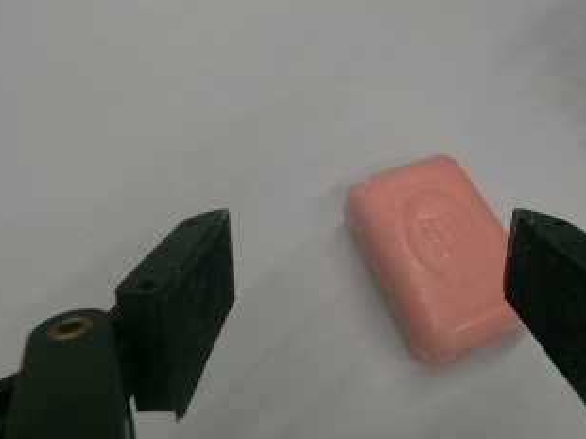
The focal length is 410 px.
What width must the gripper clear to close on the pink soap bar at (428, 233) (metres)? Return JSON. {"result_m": 0.053}
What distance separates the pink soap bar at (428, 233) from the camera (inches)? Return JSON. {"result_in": 6.2}
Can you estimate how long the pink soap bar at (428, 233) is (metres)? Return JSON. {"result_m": 0.074}
